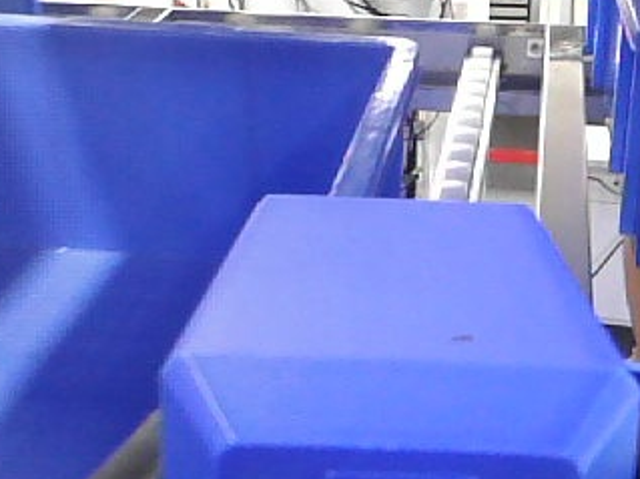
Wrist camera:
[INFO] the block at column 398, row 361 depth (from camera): 9.2 centimetres.
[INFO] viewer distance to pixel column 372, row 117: 51.7 centimetres.
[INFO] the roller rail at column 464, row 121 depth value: 93.9 centimetres.
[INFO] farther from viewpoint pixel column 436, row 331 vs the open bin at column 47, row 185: The open bin at column 47, row 185.
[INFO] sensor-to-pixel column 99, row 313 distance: 65.5 centimetres.
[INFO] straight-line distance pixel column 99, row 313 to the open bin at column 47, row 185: 11.1 centimetres.
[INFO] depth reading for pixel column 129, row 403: 57.1 centimetres.
